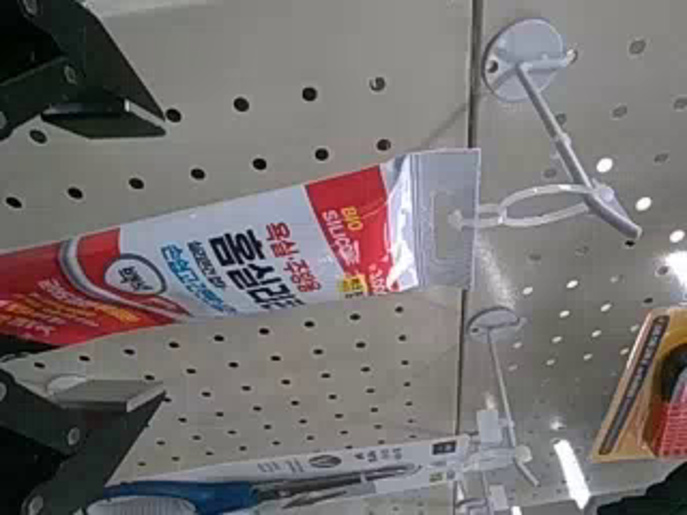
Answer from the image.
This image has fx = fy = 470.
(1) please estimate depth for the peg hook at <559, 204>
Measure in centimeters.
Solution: 24.4 centimeters.
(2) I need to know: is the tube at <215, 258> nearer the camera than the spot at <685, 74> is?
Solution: yep
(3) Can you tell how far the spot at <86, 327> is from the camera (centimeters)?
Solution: 14.2 centimeters, roughly.
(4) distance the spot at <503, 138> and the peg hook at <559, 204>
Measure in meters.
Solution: About 0.058 meters apart.
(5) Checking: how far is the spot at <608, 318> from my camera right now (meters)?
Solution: Maybe 0.315 meters.
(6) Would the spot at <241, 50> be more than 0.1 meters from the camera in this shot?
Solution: yep
